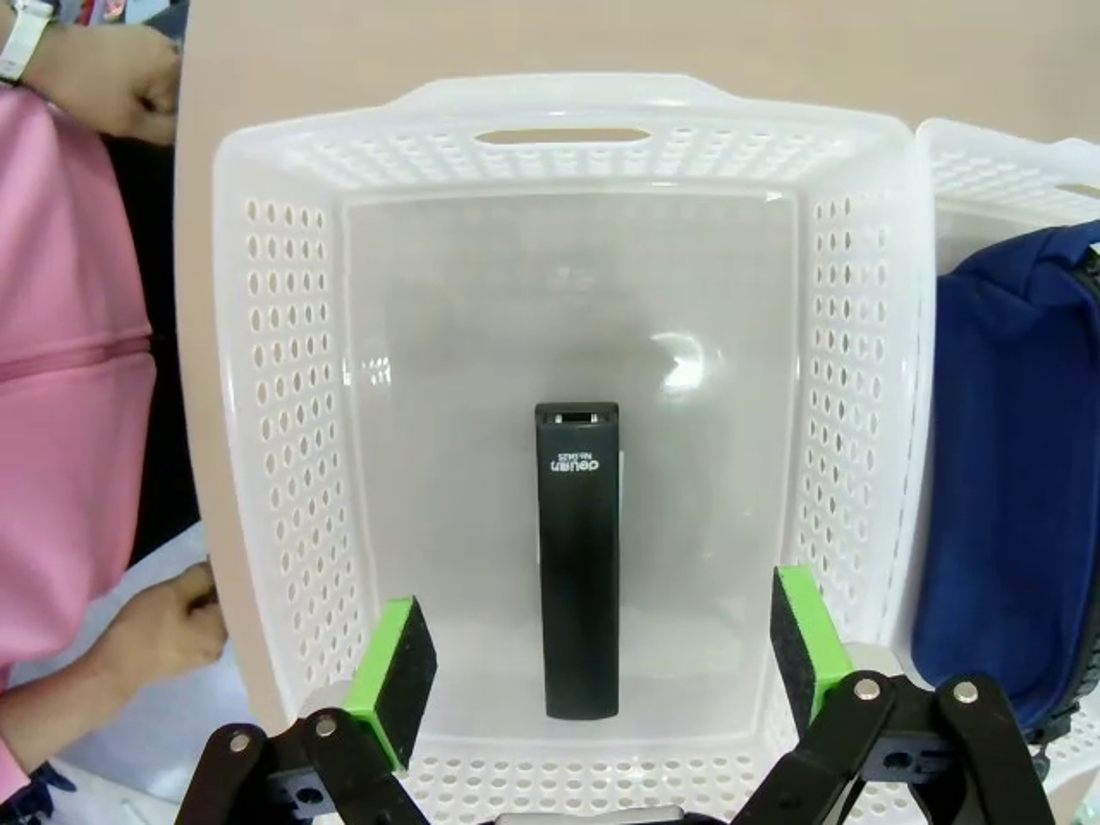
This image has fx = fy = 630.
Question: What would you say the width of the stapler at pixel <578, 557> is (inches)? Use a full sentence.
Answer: The stapler at pixel <578, 557> has a width of 1.1 inches.

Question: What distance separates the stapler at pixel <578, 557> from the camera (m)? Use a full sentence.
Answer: From where the picture was taken, the stapler at pixel <578, 557> is about 0.214 meters away.

